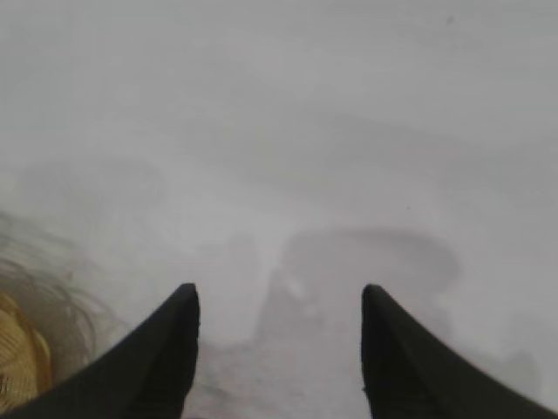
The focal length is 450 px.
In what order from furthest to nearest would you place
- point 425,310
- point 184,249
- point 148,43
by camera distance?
point 148,43 > point 184,249 > point 425,310

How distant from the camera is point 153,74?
31.0cm

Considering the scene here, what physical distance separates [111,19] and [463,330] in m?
0.310

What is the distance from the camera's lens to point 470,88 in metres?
0.261

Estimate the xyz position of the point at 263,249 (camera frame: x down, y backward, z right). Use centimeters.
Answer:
(2.9, -26.3, -1.1)

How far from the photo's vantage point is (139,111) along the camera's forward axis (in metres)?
0.305

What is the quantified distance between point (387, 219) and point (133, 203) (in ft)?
0.522

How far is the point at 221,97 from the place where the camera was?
29.4 cm

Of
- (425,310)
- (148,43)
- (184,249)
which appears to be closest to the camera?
(425,310)

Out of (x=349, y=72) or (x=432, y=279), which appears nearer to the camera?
(x=432, y=279)

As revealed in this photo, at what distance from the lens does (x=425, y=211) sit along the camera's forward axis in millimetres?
249

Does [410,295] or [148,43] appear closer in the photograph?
[410,295]

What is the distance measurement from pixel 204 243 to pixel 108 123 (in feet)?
0.369

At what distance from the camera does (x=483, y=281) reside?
235mm

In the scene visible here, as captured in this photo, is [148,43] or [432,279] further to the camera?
[148,43]

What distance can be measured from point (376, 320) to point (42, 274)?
25.5cm

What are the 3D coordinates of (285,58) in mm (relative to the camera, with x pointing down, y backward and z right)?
(-92, -292, 2)

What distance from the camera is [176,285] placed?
0.269 meters

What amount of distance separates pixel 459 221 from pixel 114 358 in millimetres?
206

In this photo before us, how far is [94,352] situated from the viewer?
0.269 metres

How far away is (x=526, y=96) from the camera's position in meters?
0.254

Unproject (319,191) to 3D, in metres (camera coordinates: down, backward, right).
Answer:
(-0.005, -0.265, 0.022)

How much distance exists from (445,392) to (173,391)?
0.056m
